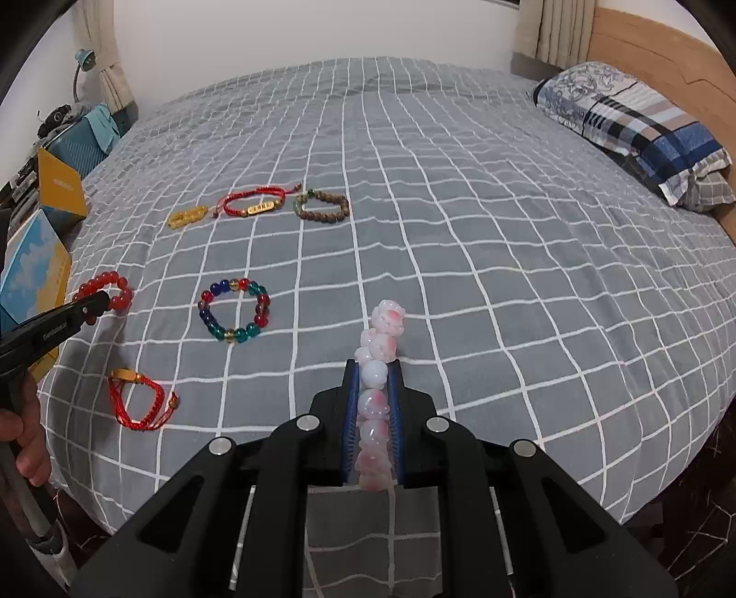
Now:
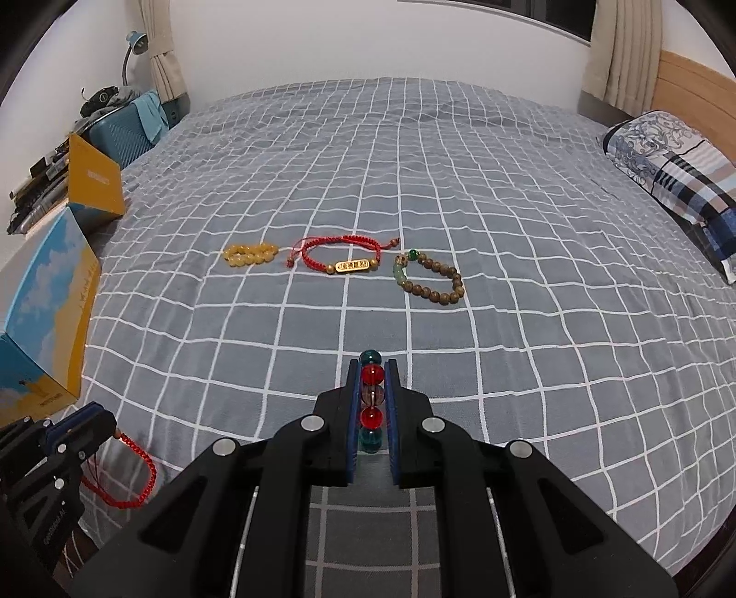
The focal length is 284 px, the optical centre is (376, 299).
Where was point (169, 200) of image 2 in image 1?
[124, 195]
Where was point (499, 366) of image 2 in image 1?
[377, 260]
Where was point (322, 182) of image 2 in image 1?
[248, 157]
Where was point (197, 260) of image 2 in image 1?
[147, 231]
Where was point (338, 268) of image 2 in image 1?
[250, 211]
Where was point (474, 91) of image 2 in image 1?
[403, 63]
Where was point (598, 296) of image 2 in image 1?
[495, 207]
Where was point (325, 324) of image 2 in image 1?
[237, 251]
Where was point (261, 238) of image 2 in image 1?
[196, 203]
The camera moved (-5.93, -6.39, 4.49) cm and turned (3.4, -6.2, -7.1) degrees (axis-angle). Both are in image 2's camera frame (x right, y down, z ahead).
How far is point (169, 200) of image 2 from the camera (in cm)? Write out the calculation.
In image 1: (124, 195)
Lens distortion: too large to triangulate
Estimated depth ≈ 38.7 cm
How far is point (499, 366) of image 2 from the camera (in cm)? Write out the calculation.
In image 1: (377, 260)
Lens distortion: too large to triangulate
Estimated depth ≈ 18.5 cm
